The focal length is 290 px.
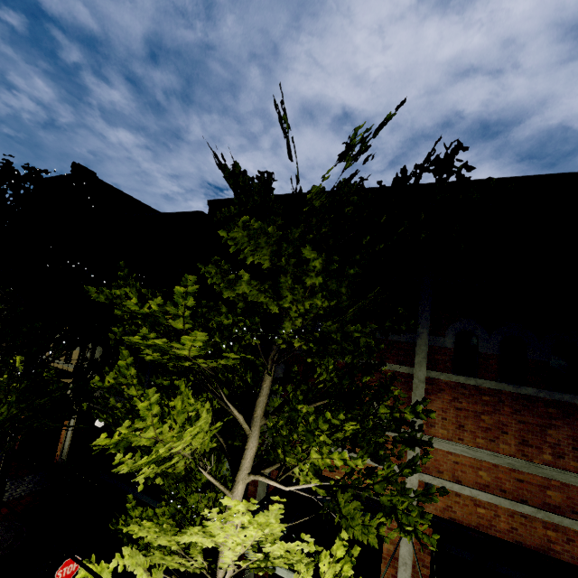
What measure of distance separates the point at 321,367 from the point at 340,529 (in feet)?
19.7

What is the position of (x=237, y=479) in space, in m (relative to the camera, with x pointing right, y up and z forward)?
(-0.91, -3.32, 5.05)

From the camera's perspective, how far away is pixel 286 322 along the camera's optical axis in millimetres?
4453

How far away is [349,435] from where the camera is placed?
4539 mm

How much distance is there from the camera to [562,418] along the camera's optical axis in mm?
6406

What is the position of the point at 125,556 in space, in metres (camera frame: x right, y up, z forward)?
(-2.24, -3.68, 3.97)

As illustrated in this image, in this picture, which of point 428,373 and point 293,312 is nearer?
point 293,312

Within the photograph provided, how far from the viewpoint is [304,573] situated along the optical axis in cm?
468

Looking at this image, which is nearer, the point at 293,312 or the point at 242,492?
the point at 293,312

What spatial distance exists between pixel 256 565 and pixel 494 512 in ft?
18.4

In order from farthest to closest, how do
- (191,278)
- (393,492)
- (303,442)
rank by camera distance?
1. (303,442)
2. (393,492)
3. (191,278)

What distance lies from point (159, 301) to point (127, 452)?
1121 cm

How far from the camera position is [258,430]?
517cm

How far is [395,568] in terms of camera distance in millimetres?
7074

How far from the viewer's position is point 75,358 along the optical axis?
1365 centimetres

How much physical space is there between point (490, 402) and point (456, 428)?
1.03m

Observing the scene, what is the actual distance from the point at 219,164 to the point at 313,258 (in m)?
2.87

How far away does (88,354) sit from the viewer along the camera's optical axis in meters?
12.8

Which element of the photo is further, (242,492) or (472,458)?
(472,458)

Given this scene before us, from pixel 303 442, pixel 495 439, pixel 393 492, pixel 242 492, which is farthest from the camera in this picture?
pixel 495 439

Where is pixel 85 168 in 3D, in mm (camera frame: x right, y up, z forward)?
(-11247, 6659, 15961)

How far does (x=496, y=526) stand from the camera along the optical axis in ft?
21.3

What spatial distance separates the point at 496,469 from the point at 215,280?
7.67 meters
